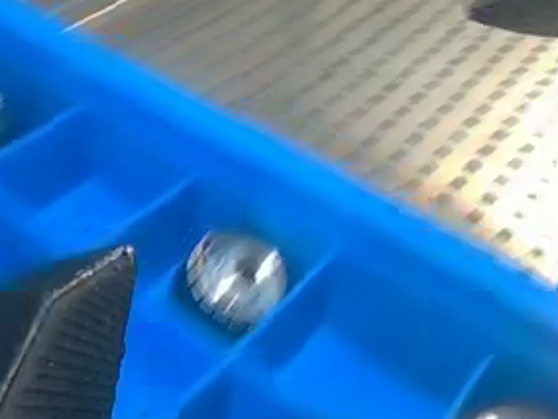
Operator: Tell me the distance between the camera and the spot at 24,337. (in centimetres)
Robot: 7.5 centimeters or so.
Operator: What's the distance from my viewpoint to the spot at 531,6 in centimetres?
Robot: Estimated at 22.1 centimeters.
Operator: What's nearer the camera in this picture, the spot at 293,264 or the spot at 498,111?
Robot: I'd say the spot at 293,264.
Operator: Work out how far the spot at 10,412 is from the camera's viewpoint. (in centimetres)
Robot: Estimated at 6.9 centimeters.
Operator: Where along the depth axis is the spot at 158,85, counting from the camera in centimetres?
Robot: Maybe 26.6 centimeters.
